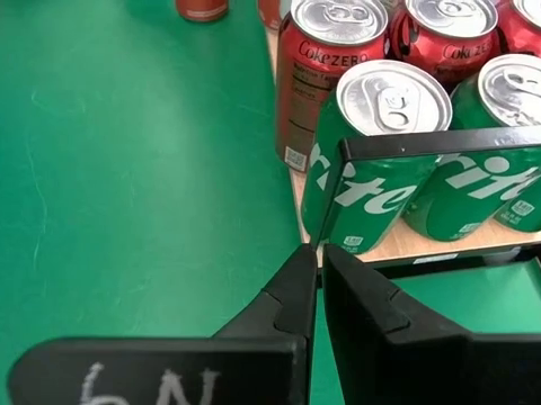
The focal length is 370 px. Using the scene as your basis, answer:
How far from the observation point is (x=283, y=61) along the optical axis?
0.212 m

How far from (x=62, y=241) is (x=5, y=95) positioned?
18.8 cm

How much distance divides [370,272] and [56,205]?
315 millimetres

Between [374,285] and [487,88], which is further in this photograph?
[487,88]

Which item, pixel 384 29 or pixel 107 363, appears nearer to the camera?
pixel 107 363

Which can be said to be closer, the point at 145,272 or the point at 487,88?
the point at 487,88

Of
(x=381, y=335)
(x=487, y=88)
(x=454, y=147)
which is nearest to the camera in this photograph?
(x=381, y=335)

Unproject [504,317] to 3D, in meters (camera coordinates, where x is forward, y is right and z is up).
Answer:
(0.281, 0.187, -0.092)

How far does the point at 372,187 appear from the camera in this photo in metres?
0.171

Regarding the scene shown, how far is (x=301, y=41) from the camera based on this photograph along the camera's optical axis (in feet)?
0.637

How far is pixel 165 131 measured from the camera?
364mm

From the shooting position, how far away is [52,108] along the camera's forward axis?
1.229 ft

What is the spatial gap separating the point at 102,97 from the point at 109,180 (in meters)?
0.105

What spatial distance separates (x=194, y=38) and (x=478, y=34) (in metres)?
0.328

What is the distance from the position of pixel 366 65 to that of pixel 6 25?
1.497 ft

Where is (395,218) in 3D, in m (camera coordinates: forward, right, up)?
(0.210, 0.073, -0.009)

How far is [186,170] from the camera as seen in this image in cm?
34.3

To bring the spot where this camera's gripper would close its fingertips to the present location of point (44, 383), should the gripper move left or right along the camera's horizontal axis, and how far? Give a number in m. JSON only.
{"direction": "left", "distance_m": 0.039}

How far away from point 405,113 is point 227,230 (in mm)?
191

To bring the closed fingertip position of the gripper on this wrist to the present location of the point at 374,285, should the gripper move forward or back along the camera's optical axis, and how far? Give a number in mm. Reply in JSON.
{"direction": "back", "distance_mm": 32}

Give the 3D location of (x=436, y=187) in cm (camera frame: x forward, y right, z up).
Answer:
(21.0, 9.8, 0.9)

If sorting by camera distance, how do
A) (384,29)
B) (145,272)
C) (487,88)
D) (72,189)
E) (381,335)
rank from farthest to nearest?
(72,189)
(145,272)
(384,29)
(487,88)
(381,335)

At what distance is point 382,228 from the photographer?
21.8cm

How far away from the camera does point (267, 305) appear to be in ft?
0.226

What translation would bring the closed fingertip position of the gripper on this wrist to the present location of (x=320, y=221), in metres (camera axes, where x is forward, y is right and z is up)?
(0.087, 0.010, 0.008)

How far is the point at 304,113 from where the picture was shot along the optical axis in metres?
0.228

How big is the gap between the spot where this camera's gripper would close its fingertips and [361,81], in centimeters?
10.1
